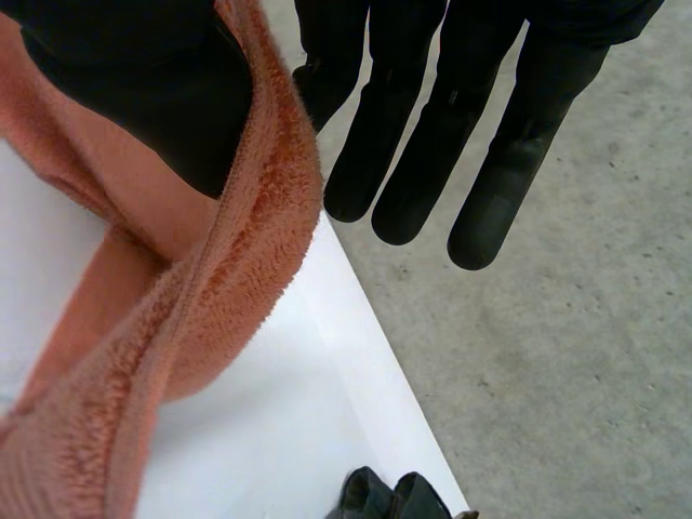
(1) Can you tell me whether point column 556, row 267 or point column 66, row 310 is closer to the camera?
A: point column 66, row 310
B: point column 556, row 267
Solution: A
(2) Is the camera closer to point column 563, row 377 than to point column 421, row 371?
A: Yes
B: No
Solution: A
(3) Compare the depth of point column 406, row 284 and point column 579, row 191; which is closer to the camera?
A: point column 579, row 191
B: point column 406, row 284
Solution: A
